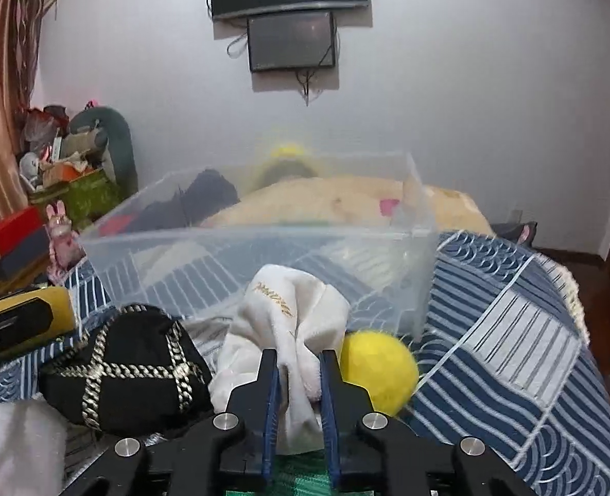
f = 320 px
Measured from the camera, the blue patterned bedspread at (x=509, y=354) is 15.8 centimetres away.
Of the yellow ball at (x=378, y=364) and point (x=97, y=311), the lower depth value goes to the yellow ball at (x=378, y=364).
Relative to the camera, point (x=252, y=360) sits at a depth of 13.0 centimetres.
